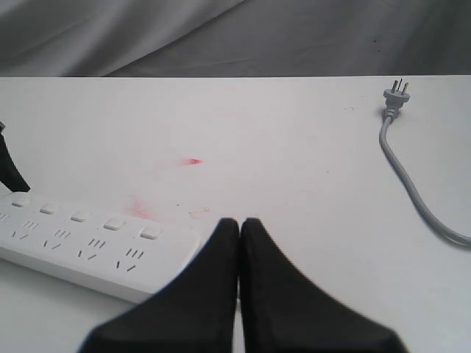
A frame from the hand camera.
Query: From the camera's view, to sweep the faint pink stain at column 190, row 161 away from the gripper, do you sweep to the left?
Result: Yes.
Query: Would `dist(the power strip) < dist(the faint pink stain)` evaluate to true, with dist measured from the camera?
Result: Yes.
Query: Which side of the frame, right or left, holds the power strip?
Result: Left.
Query: With one ping from a sonar on the camera, would it pick up the echo off the power strip after the one off the faint pink stain?
Result: No.
Query: Which side of the photo is the power strip not on, right or left?
Result: Right.
